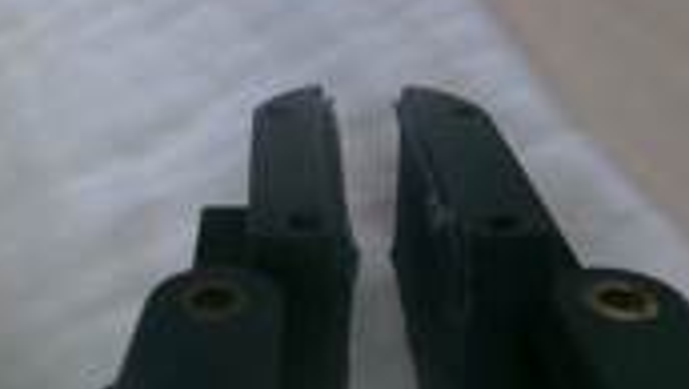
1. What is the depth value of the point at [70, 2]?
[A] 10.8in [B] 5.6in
[B]
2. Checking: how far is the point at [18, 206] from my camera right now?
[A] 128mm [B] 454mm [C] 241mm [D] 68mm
[A]
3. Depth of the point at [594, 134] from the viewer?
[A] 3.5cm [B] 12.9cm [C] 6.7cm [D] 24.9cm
[B]
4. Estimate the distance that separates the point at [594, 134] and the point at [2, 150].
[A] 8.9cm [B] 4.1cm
[A]
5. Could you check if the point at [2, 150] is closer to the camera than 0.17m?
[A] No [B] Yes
[B]
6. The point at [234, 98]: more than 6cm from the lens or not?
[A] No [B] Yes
[B]
